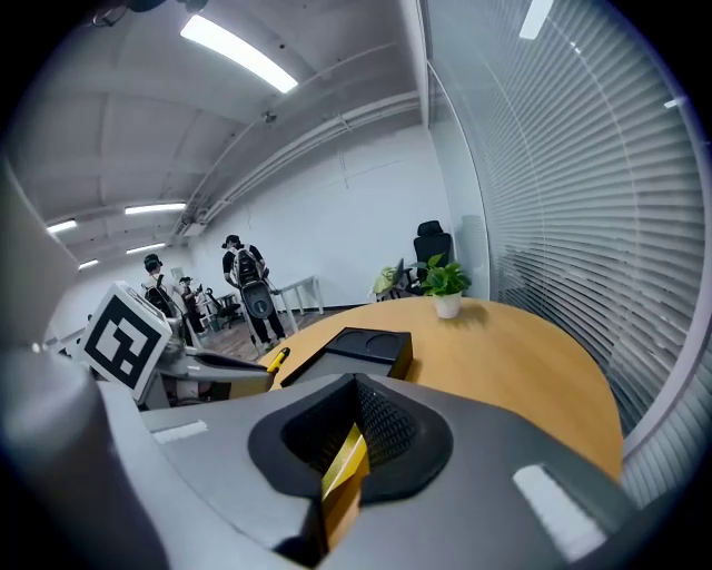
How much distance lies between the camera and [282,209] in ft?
9.77

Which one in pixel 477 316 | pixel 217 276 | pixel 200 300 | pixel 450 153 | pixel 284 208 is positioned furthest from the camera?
pixel 217 276

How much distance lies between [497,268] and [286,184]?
3472mm

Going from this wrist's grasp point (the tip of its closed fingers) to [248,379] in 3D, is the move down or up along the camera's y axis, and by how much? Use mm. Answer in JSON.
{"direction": "down", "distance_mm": 48}

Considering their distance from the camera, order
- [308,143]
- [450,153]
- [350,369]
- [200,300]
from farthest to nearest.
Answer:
1. [200,300]
2. [308,143]
3. [450,153]
4. [350,369]

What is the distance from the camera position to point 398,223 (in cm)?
235.2

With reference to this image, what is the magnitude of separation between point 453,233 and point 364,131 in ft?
6.80

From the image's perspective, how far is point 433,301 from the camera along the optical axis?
2.440 feet

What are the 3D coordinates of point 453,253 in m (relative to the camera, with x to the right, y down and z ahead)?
(1.276, -0.432, 2.013)

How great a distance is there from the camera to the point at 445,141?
1205 mm

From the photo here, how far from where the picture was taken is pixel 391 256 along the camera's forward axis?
99.95 inches

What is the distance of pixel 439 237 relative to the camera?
200.0cm

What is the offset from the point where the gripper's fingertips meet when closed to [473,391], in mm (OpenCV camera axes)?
(241, 157, 157)

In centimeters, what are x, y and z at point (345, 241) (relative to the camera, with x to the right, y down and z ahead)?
(-18.0, -75.0, 273.4)

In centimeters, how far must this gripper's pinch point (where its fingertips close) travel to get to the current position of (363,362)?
27.6

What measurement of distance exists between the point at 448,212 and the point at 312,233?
2.24 meters

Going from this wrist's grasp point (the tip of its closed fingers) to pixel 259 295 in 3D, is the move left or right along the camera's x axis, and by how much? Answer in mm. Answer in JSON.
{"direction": "left", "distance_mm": 1150}

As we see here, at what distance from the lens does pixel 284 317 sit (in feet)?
10.97

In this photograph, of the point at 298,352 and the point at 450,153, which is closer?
the point at 298,352

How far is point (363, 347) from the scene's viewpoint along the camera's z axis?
1.262 feet

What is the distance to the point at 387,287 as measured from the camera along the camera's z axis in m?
2.03

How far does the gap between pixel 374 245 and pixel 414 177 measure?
1.17 metres

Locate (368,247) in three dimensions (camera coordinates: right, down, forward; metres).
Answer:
(0.199, -0.612, 2.630)

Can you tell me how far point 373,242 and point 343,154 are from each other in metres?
1.55

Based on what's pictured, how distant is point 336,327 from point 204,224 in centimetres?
536.9

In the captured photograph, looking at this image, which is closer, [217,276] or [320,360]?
[320,360]

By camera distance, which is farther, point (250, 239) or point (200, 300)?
point (200, 300)
